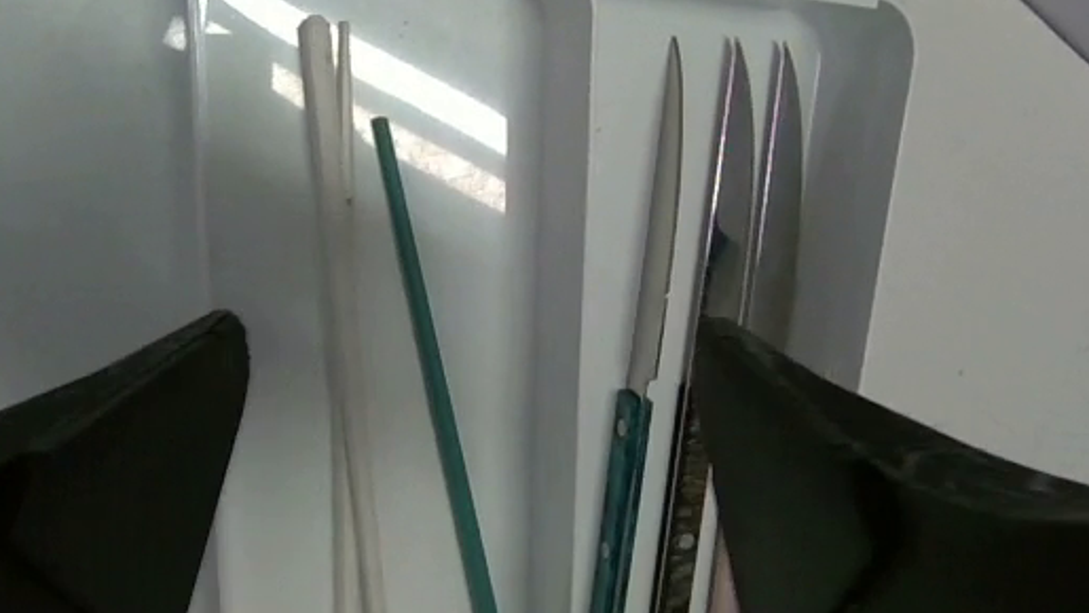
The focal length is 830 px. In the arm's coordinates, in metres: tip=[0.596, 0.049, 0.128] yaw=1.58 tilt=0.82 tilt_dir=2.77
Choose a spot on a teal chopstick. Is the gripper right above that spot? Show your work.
Teal chopstick: at (409, 254)
Spot straight below the gripper: (352, 252)
Gap right in the picture ~ 0.017 m
Gap up in the picture ~ -0.002 m
Picture right, in the arm's axes = (cos(yaw), sin(yaw)) = (cos(1.58), sin(1.58)) = (-0.009, 1.000)
Picture up, in the arm's axes = (-sin(yaw), cos(yaw)) = (-1.000, -0.009)
Move = gap right * picture right + gap up * picture up = 0.017 * (-0.009, 1.000) + (-0.002) * (-1.000, -0.009) = (0.002, 0.017) m
Target = tip + move = (0.596, 0.049) + (0.002, 0.017) = (0.598, 0.066) m
Length of the move = sqrt(0.002**2 + 0.017**2) = 0.017 m
Lined up (within 0.02 m)? 0.017 < 0.02, so yes
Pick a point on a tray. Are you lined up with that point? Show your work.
Tray: at (75, 174)
Spot straight below the gripper: (352, 252)
Gap right in the picture ~ -0.073 m
Gap up in the picture ~ 0.024 m
Picture right, in the arm's axes = (cos(yaw), sin(yaw)) = (cos(1.58), sin(1.58)) = (-0.009, 1.000)
Picture up, in the arm's axes = (-sin(yaw), cos(yaw)) = (-1.000, -0.009)
Move = gap right * picture right + gap up * picture up = -0.073 * (-0.009, 1.000) + 0.024 * (-1.000, -0.009) = (-0.023, -0.073) m
Target = tip + move = (0.596, 0.049) + (-0.023, -0.073) = (0.573, -0.024) m
Length of the move = sqrt((-0.023)**2 + (-0.073)**2) = 0.077 m
Lined up (within 0.02 m)? 0.077 >= 0.02, so no
